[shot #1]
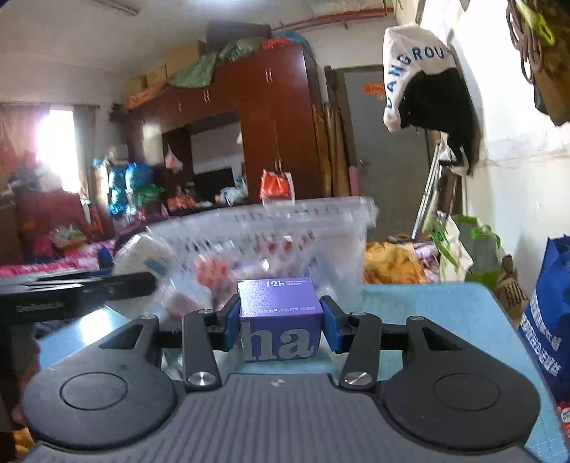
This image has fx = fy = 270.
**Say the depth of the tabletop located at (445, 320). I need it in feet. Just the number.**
0.8

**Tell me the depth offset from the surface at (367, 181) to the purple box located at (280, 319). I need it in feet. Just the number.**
-8.0

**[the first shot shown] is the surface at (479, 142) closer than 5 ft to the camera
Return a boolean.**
true

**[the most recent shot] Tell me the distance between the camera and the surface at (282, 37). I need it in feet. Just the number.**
7.3

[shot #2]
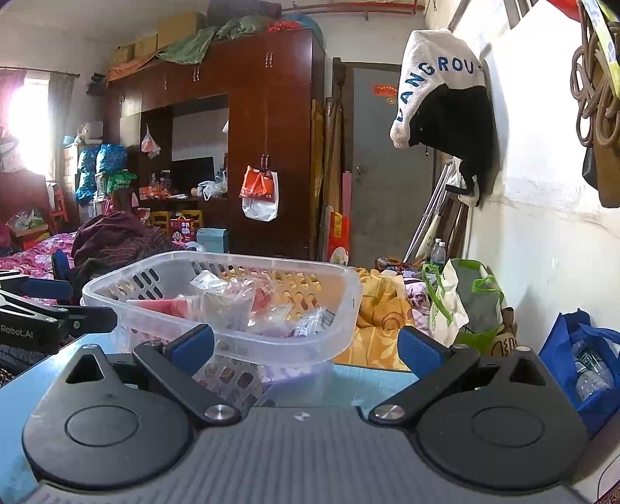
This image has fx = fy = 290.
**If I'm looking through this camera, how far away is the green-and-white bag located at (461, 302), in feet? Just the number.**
2.1

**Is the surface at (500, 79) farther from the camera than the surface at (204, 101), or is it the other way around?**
surface at (204, 101)

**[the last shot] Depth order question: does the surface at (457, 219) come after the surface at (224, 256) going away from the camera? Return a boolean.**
true

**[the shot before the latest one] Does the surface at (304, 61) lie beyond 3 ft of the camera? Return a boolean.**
true

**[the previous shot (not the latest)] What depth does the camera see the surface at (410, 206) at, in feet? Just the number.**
8.0

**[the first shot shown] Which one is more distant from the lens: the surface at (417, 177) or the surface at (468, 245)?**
surface at (417, 177)

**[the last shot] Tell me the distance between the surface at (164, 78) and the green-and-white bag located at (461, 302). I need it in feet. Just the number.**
10.7

